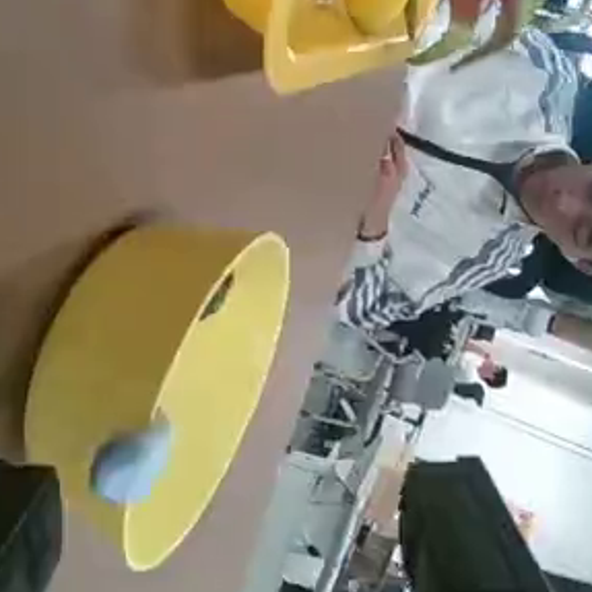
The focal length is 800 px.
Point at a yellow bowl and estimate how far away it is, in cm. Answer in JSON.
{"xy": [166, 329], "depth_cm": 22.3}
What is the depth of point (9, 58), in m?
0.185
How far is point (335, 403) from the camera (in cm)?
552.7
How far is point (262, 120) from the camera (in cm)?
36.1
